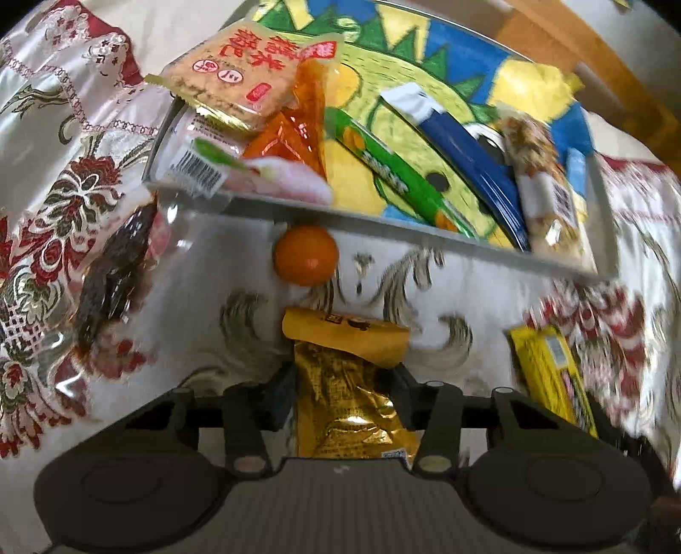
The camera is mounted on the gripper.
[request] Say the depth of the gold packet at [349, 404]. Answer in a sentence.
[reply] The estimated depth of the gold packet at [349, 404] from the camera is 0.133 m.
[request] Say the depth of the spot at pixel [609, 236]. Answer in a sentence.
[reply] The estimated depth of the spot at pixel [609, 236] from the camera is 0.202 m.
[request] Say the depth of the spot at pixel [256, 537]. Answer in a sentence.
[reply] The estimated depth of the spot at pixel [256, 537] from the camera is 0.040 m.
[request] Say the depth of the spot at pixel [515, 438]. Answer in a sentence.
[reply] The estimated depth of the spot at pixel [515, 438] from the camera is 0.064 m.
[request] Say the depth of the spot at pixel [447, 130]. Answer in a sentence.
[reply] The estimated depth of the spot at pixel [447, 130] from the camera is 0.204 m.
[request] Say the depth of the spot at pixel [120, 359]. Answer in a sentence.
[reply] The estimated depth of the spot at pixel [120, 359] from the camera is 0.129 m.
